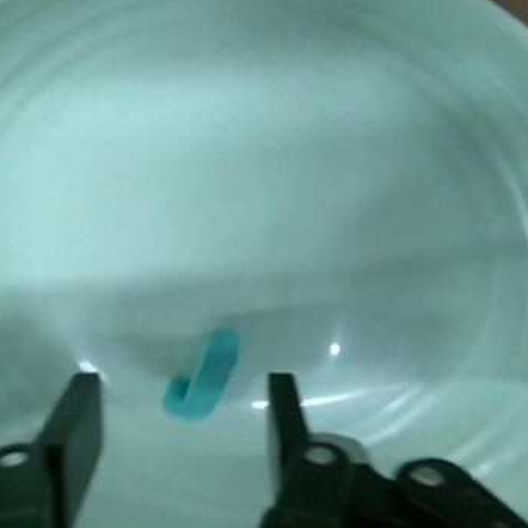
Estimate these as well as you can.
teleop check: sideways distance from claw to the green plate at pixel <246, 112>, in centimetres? right 1.7
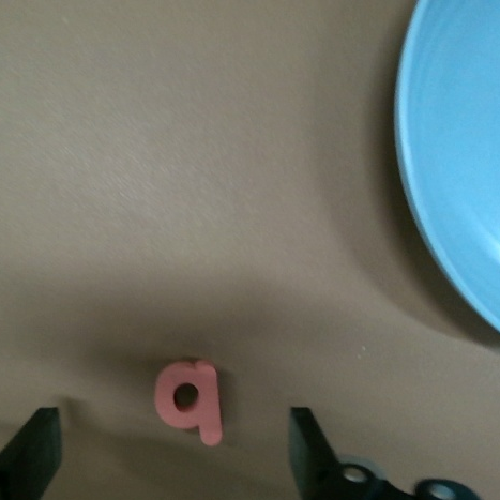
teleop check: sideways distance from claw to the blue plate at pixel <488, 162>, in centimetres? right 12.9
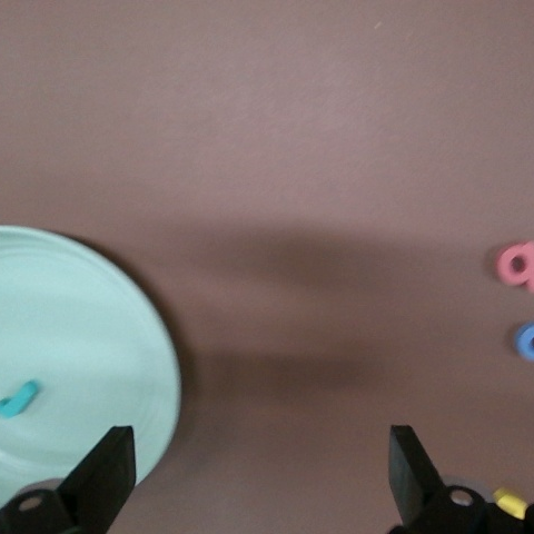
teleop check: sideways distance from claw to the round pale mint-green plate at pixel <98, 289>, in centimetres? left 11.2
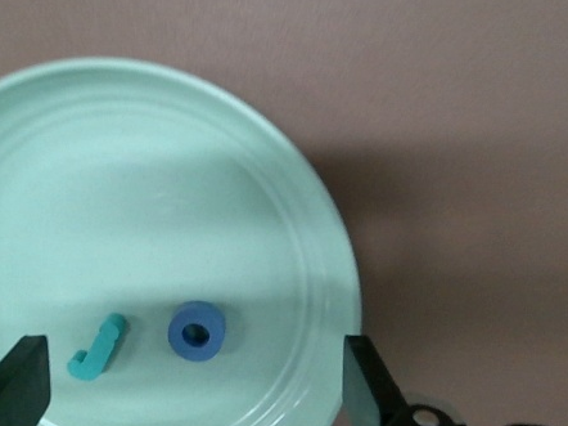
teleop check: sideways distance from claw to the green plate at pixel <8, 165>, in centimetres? left 8.3
